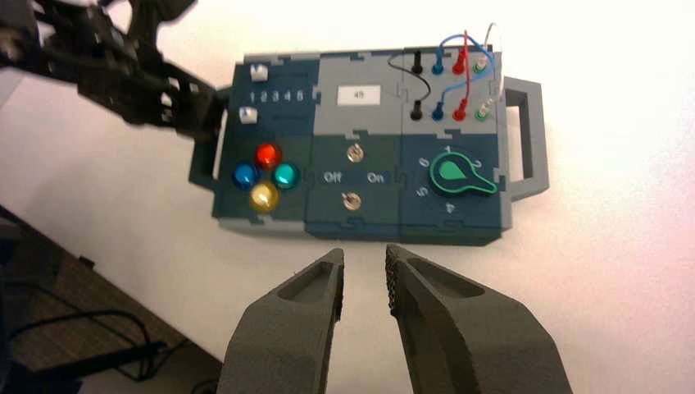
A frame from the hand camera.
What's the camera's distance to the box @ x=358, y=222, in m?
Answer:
Approximately 0.36 metres.
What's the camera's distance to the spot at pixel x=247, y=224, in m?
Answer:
Approximately 0.39 metres.
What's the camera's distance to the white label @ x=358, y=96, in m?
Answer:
Approximately 0.40 metres.
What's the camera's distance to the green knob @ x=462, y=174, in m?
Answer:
Approximately 0.34 metres.
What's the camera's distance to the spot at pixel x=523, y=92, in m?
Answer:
Approximately 0.37 metres.
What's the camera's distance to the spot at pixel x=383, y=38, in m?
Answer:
Approximately 0.51 metres.
